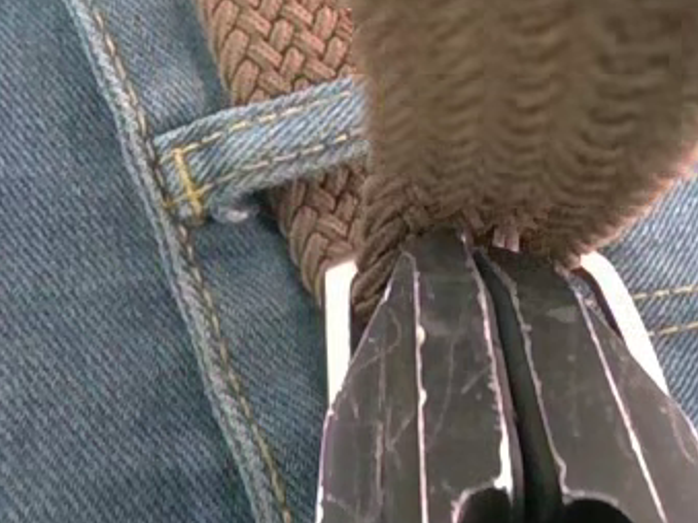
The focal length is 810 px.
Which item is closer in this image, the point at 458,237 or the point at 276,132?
the point at 458,237

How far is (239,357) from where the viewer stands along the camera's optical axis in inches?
4.40

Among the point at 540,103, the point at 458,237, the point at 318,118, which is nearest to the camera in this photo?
the point at 540,103

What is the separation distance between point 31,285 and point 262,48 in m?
0.045

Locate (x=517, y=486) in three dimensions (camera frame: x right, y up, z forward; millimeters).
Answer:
(13, -16, 61)

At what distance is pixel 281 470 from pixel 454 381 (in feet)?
0.160

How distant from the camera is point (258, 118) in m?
0.112

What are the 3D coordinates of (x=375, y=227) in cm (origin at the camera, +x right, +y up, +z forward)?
(0.3, 0.4, 9.9)

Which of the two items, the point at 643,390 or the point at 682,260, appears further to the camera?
the point at 682,260

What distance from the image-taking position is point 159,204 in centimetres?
11.6

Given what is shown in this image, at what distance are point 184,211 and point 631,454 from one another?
73 mm

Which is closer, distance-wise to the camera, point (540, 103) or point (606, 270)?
point (540, 103)

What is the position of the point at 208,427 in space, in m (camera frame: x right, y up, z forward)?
(-0.018, -0.021, 0.110)

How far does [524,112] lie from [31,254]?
0.254 feet

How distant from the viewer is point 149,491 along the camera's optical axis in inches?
4.21

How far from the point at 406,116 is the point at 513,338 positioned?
22mm

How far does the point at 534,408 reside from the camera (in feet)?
0.212

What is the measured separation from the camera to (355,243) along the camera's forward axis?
109 mm

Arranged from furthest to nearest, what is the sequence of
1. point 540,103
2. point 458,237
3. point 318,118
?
point 318,118
point 458,237
point 540,103

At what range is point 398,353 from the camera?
0.227 feet

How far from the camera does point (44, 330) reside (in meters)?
0.113

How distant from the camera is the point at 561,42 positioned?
0.064m

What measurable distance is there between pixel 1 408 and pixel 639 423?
0.267 feet
